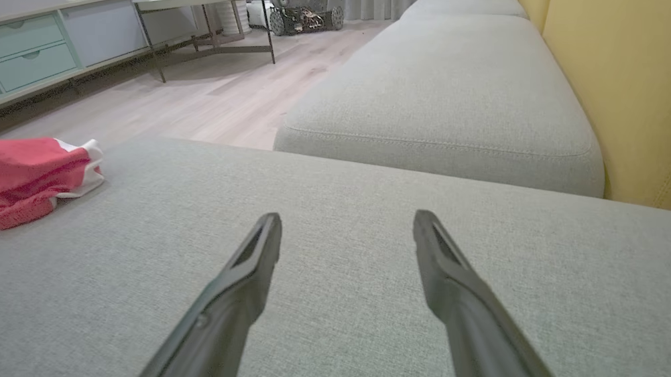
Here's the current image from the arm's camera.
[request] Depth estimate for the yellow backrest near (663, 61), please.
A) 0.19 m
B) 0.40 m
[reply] B
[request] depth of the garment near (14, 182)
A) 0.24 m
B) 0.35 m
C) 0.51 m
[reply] B
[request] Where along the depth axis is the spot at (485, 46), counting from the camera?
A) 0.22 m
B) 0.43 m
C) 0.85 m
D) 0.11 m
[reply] C
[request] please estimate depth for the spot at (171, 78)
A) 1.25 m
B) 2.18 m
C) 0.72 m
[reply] B
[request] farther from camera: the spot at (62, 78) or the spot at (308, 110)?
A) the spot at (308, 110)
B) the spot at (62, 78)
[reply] B
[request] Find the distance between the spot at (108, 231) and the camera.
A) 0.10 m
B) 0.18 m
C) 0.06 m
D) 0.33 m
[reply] D
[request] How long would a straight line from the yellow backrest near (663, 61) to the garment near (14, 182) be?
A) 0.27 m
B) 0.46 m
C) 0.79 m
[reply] C
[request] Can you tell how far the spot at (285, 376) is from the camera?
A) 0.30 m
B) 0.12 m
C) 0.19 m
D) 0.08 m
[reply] C
